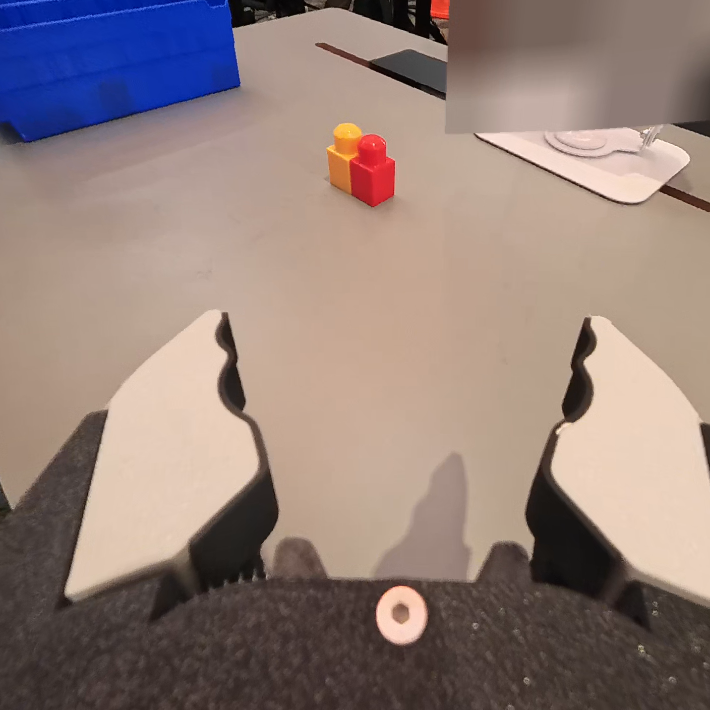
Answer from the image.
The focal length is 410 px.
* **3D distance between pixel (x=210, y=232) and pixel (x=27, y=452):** 21.3 centimetres
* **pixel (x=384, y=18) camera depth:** 232.2 centimetres
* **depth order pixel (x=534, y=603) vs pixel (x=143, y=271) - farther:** pixel (x=143, y=271)
